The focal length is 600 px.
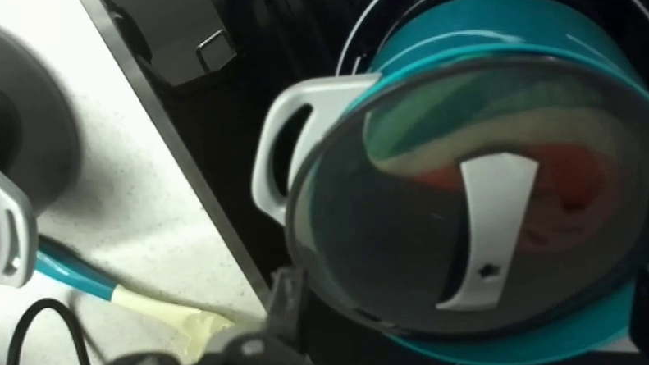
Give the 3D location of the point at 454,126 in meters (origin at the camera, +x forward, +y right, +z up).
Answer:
(0.155, 0.034, 0.014)

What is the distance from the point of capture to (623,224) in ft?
0.548

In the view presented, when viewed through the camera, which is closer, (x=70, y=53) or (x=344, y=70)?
(x=344, y=70)

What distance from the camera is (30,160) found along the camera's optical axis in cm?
27.5

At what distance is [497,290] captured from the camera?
7.16 inches

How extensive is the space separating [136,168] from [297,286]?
19.0cm

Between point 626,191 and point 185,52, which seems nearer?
point 626,191

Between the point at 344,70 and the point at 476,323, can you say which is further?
the point at 344,70

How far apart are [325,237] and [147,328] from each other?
0.229 meters

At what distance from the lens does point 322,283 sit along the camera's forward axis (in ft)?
0.629

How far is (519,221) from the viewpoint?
0.167 meters

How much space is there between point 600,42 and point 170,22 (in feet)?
0.556

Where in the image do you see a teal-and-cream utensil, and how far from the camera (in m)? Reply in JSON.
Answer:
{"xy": [128, 298], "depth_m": 0.342}

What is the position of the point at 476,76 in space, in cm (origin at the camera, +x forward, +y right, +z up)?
(14.5, 3.7, 2.6)

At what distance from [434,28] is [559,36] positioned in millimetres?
39

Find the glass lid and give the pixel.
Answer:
(390, 242)

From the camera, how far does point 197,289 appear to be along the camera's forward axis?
0.341m

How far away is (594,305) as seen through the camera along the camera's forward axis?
0.608 feet

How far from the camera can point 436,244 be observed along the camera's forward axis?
0.581 feet
